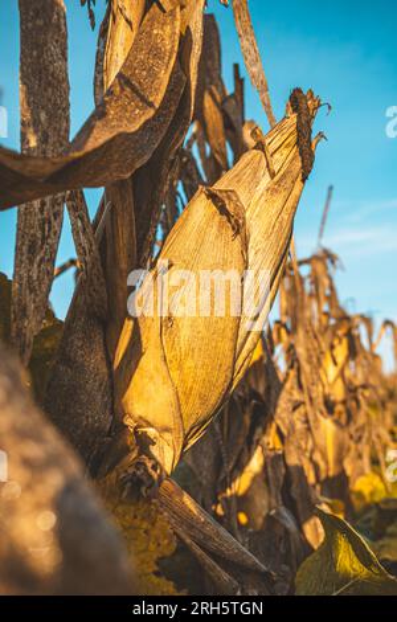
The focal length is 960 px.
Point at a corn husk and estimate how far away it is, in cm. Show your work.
Pixel: (195, 245)
Edges: (142, 451), (301, 91)
Size in the image = sqrt((301 - 142)^2 + (451 - 91)^2) = 394 px
True size ≈ 24.0 cm
Distance = focal length * true size / size in the image = 960 * 24.0 / 394 = 58.5 cm
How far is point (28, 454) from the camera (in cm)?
35.5
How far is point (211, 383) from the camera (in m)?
0.579
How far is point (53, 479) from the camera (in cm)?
35.0
